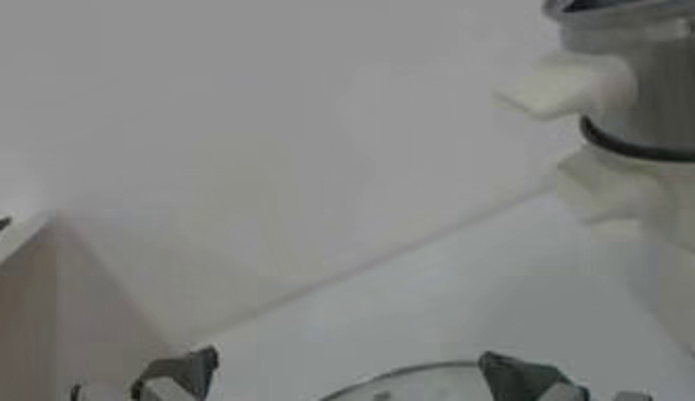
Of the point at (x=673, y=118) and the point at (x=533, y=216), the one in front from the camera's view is the point at (x=673, y=118).
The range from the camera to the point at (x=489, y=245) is 25.8 inches.
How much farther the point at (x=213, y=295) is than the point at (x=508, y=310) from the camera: 8.1 inches.
